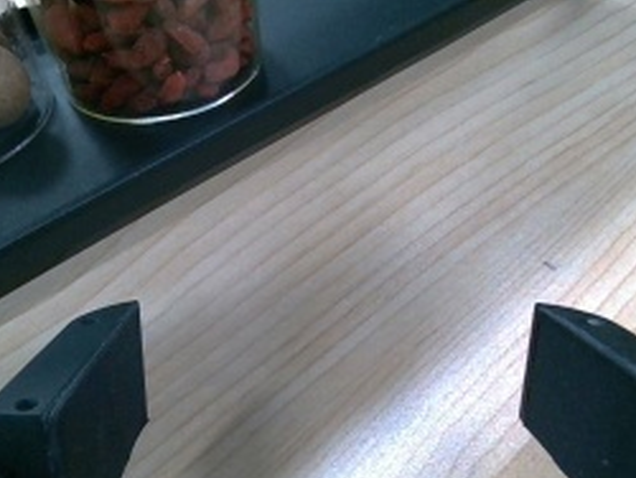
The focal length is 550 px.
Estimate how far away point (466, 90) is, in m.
0.190
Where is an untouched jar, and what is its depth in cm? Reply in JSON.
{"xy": [156, 54], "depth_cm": 14.8}
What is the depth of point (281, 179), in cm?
16.8
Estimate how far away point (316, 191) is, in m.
0.164
